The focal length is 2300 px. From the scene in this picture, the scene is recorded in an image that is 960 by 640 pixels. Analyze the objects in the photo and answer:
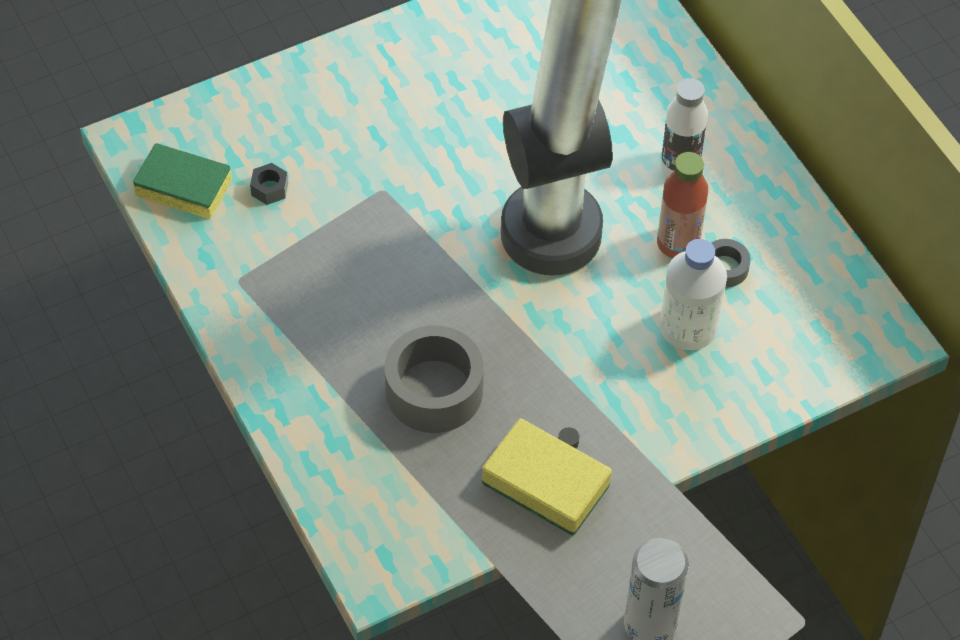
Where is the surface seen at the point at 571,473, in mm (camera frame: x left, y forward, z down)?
(-92, 2327, 155)

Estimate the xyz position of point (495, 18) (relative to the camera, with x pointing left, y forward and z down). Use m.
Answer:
(-0.018, 2.709, -0.355)

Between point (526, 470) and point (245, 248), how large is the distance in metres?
0.426

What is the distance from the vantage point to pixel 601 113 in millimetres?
2360

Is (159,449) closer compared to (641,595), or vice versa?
(641,595)

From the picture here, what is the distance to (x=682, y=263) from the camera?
2.370 meters

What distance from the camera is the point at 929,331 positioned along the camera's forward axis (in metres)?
2.469

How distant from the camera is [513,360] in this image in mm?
2441

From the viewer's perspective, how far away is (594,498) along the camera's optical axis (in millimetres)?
2323

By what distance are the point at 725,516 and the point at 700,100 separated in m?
0.824

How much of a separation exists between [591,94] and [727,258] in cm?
34.8

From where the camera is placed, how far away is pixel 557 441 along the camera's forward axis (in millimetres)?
2348

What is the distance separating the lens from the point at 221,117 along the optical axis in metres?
2.621

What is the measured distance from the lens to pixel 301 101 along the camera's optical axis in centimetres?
263.5

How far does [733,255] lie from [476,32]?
1.402 ft

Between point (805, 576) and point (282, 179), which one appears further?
point (805, 576)

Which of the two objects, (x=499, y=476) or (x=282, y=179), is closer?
(x=499, y=476)
